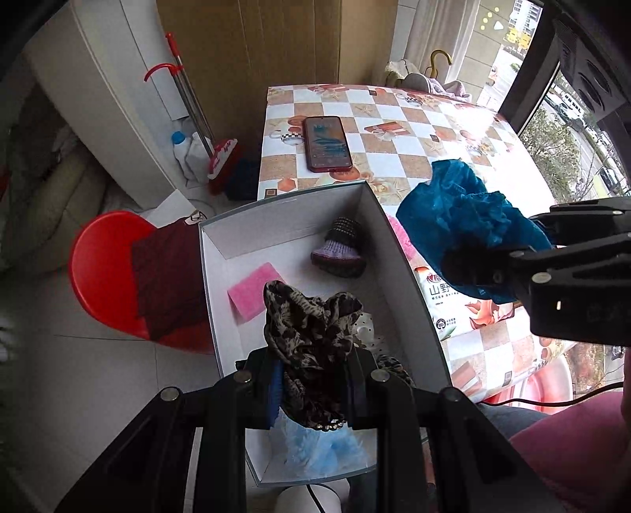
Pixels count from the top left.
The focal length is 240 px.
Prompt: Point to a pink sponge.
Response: <252, 290>

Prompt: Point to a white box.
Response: <410, 292>

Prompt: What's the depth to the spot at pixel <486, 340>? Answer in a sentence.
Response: By my estimate, the spot at pixel <486, 340> is 0.282 m from the camera.

